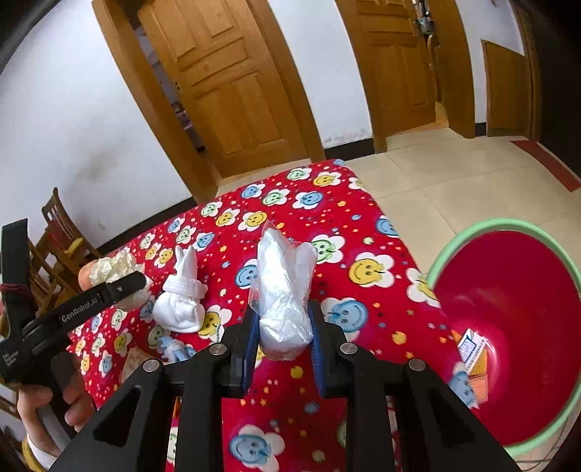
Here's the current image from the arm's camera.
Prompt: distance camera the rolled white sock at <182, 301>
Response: 17.7 centimetres.

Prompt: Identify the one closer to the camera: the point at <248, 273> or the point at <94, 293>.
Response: The point at <94, 293>.

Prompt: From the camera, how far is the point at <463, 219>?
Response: 79.1 centimetres.

